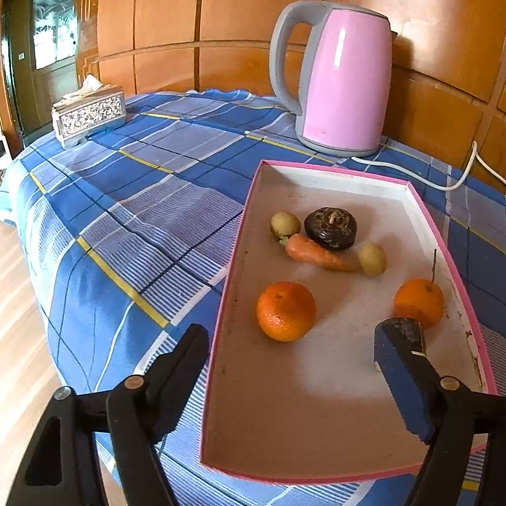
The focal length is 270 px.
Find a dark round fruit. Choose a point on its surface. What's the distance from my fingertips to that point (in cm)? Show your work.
Where the fingertips would meet: at (290, 324), depth ≈ 13.1 cm
Dark round fruit: at (330, 228), depth ≈ 23.0 cm
Forward = object depth − fingertip depth = 23.0 − 13.1 = 9.9 cm
Right of the fingertips ≈ 3.5 cm
Down from the fingertips ≈ -5.7 cm
Distance = √(forward² + right² + down²) = √(9.9² + 3.5² + (-5.7)²) = 11.9 cm
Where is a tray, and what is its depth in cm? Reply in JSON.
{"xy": [223, 309], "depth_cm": 15.9}
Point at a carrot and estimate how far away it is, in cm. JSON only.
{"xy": [319, 254], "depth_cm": 21.8}
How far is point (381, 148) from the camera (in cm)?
43.3
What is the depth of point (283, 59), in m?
0.303
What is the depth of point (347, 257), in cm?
23.6
